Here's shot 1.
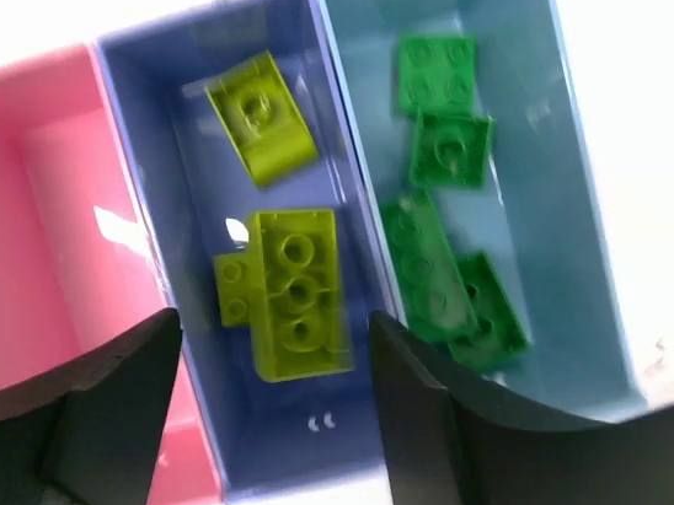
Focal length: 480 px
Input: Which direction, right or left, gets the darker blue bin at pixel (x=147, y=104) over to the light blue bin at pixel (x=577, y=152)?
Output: Right
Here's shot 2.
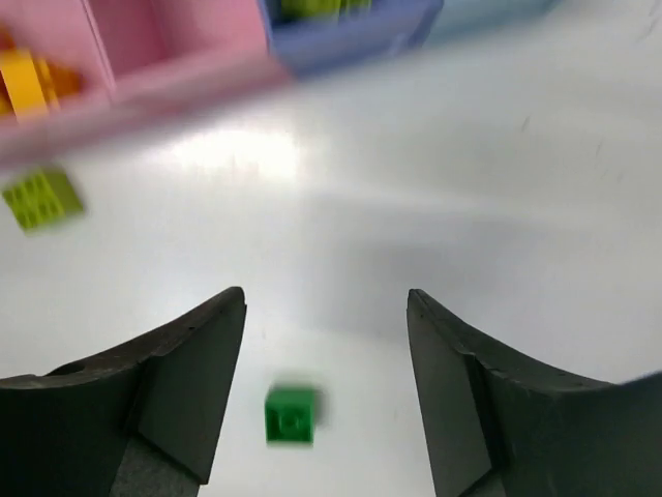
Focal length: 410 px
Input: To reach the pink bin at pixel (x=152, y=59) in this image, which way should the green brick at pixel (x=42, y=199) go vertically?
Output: Up
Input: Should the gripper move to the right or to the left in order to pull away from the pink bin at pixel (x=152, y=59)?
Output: Right
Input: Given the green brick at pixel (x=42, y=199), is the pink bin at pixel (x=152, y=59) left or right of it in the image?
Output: Right
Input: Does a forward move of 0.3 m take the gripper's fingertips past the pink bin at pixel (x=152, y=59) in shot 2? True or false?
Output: True
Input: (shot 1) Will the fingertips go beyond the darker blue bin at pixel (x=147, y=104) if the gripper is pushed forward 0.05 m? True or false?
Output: False
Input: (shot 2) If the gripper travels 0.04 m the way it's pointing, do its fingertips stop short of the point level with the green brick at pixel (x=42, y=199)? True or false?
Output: True
